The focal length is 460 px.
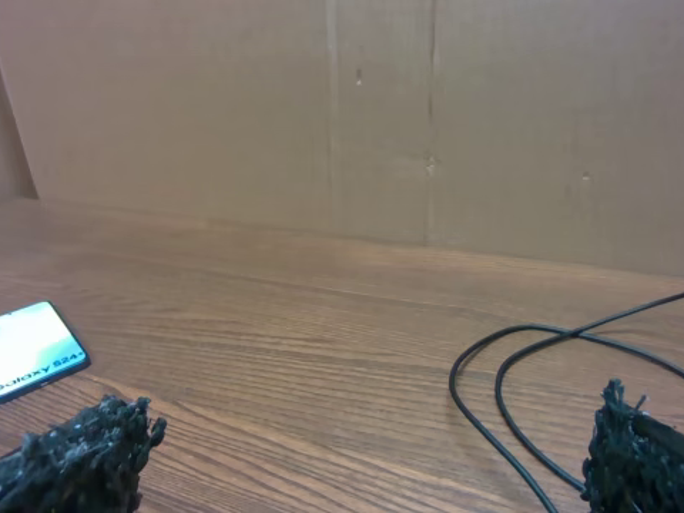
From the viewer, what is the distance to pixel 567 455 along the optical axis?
0.311 meters

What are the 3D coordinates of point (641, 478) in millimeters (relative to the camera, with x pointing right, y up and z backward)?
(52, -38, -76)

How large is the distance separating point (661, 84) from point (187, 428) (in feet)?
1.869

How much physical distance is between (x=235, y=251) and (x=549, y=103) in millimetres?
456

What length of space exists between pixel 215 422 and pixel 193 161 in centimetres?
52.1

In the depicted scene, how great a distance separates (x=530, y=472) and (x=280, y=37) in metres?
0.591

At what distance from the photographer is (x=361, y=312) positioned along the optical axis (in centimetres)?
50.0

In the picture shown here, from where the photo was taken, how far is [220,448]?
0.342 m

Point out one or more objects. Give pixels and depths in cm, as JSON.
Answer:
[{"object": "phone", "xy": [30, 354], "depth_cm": 45.3}]

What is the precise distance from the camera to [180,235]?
0.749 m

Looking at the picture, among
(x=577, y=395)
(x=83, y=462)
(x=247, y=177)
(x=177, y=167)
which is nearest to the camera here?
(x=83, y=462)

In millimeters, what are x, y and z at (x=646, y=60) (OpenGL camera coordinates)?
(324, 209, -467)

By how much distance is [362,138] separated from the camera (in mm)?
640

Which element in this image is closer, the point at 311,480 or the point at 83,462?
the point at 83,462

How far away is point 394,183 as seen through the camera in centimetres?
64.5

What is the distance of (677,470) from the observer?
0.067 m

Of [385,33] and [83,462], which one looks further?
[385,33]

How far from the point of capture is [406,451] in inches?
12.83
